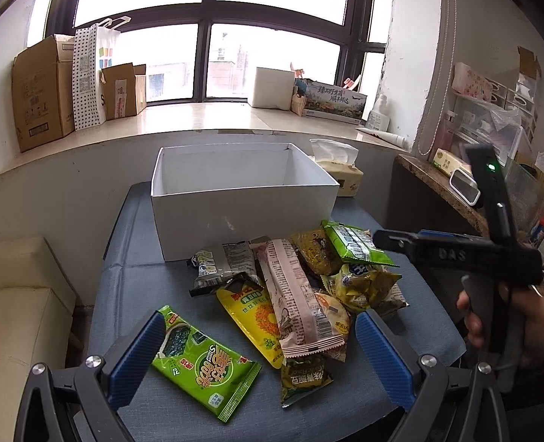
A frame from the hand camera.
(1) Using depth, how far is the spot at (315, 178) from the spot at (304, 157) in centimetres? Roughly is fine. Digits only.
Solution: 6
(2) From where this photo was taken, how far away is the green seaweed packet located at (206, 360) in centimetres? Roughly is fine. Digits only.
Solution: 21
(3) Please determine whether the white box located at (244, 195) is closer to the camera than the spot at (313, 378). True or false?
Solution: false
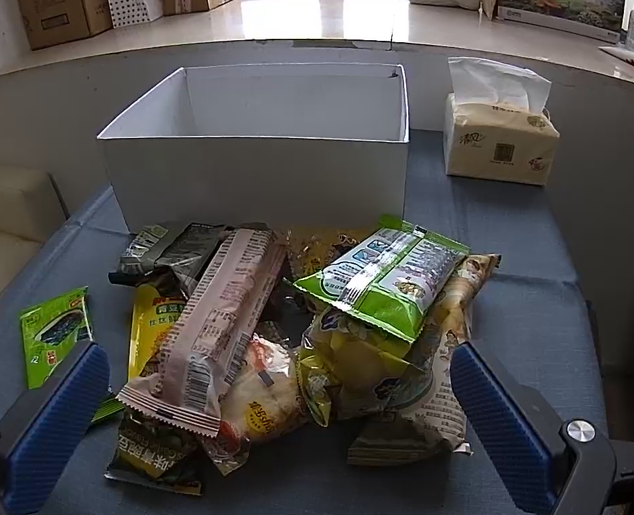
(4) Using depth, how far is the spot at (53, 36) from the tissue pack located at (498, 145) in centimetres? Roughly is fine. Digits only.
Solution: 99
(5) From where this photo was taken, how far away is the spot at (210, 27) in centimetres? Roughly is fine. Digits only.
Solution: 64
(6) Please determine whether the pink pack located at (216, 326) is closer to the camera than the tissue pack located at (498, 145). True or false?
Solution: true
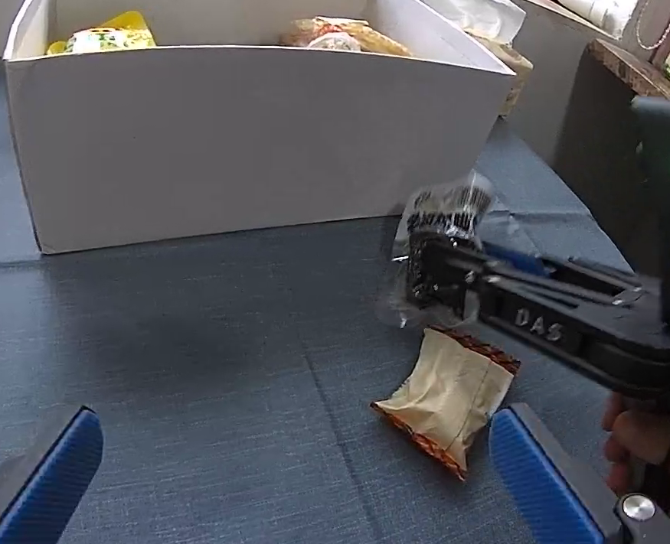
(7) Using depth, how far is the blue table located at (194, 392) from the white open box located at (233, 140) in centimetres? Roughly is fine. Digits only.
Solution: 12
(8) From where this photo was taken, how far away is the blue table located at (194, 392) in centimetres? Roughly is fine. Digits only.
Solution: 21
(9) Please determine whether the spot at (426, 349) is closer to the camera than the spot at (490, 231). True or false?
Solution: true
